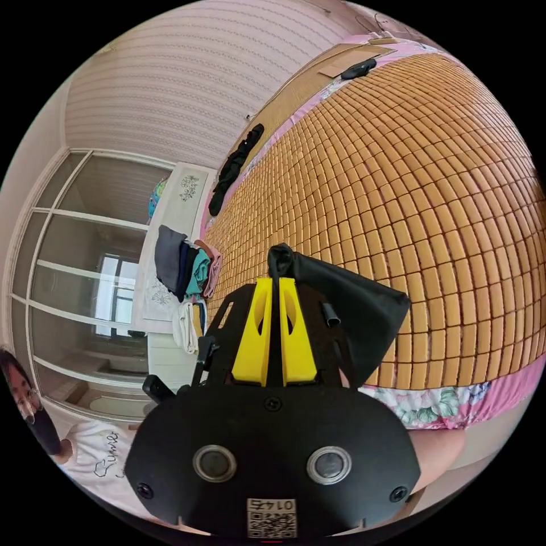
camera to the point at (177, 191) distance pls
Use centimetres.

around 149.1 cm

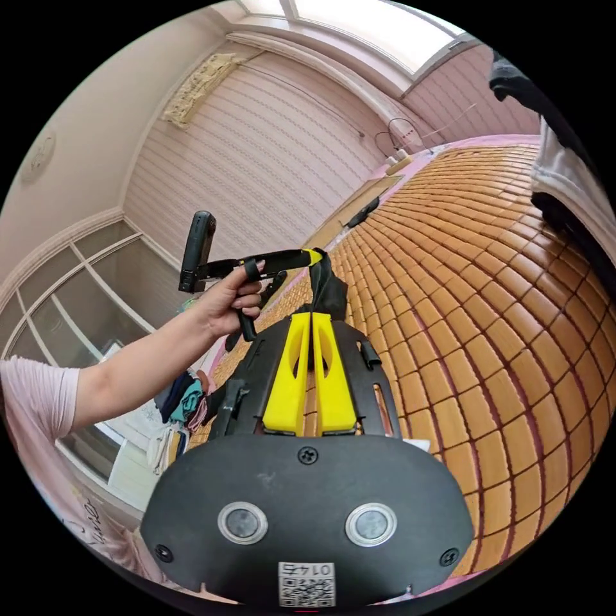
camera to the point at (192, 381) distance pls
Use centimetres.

around 81.8 cm

